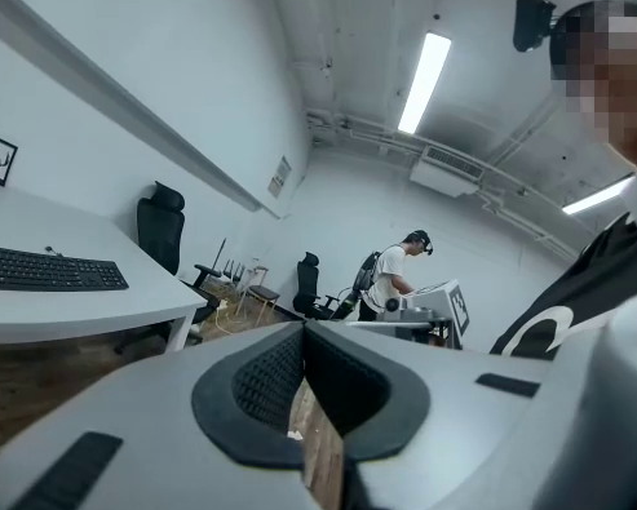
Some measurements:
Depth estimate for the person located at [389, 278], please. 5.7 feet.
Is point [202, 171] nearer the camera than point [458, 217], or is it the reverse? Point [202, 171].
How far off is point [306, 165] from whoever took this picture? 10.9 feet.
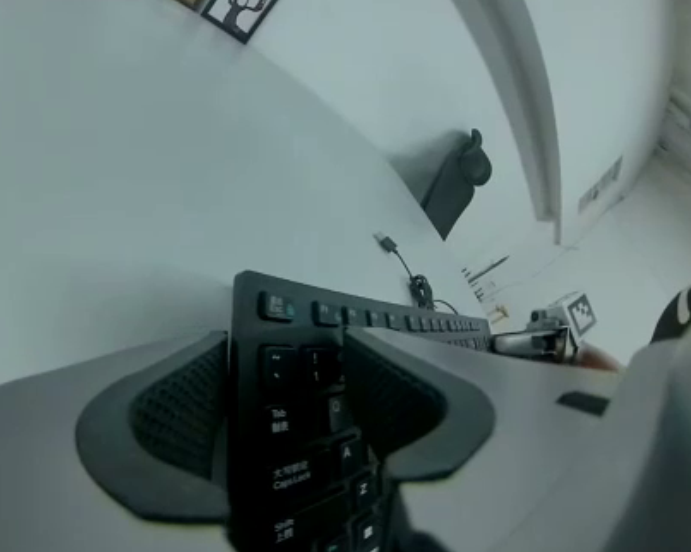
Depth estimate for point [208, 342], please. 0.3 feet.
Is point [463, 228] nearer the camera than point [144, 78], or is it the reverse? Point [144, 78].
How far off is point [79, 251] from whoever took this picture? 0.2 feet.
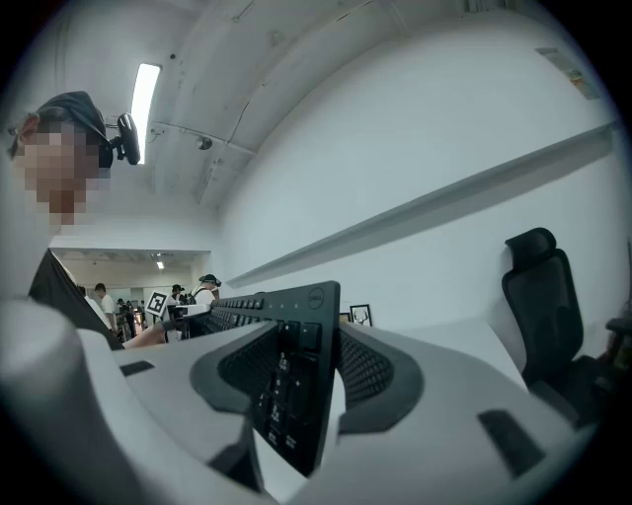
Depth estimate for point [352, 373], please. 0.3 feet.
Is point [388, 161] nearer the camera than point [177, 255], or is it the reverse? Point [388, 161].
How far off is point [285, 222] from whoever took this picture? 4.3 feet.
